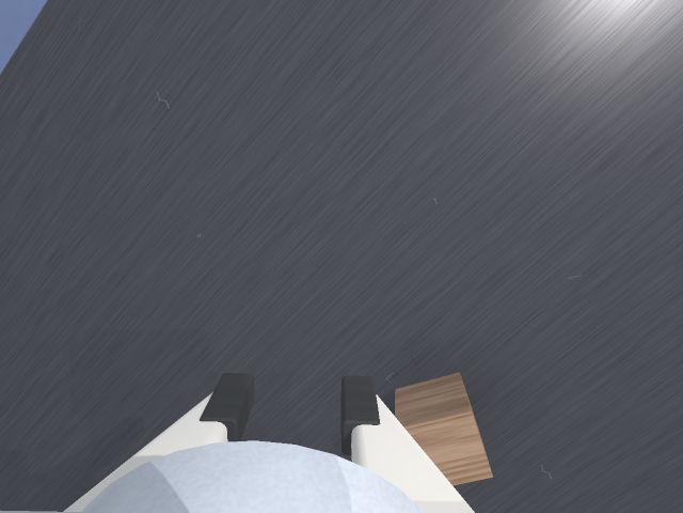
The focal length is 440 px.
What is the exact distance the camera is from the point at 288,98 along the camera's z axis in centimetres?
18.6

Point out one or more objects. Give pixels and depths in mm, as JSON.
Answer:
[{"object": "cube", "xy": [444, 426], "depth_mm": 175}]

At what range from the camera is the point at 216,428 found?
10.2 centimetres

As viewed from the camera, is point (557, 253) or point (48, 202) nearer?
point (557, 253)

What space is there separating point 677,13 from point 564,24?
40 millimetres

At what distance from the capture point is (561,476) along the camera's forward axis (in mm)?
207

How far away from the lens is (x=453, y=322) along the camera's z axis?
0.198m

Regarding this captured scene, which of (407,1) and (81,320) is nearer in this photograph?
(407,1)

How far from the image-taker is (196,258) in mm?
207

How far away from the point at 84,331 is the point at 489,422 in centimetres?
20.6

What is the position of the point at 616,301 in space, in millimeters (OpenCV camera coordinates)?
(118, 19, 187)

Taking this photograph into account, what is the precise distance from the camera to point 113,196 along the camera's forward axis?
0.206m

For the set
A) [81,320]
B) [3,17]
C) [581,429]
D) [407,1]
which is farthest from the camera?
[3,17]

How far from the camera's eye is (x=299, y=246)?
199 mm

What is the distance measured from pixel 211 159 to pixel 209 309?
0.071 m

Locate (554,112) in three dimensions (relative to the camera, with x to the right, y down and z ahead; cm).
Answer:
(8.5, -5.8, 17.5)

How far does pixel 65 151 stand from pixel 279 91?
0.106 metres

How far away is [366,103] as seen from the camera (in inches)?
7.19
